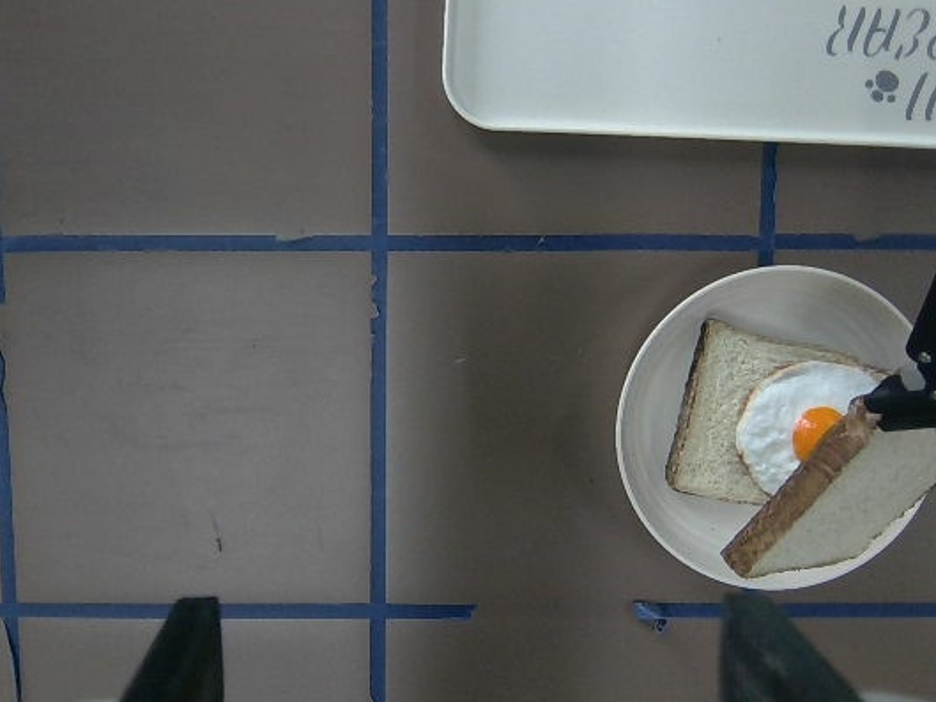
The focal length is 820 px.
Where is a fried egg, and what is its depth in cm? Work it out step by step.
Location: (798, 423)
Edges: (743, 462), (835, 364)
Apparent size = sqrt((835 - 743)**2 + (462 - 364)**2) = 134 px
True size ~ 8.1 cm
Distance from the camera = focal length * true size / apparent size = 820 * 8.1 / 134 = 49.6 cm
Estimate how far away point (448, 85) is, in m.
0.49
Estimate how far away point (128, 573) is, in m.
0.54
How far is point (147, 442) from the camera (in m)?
0.53
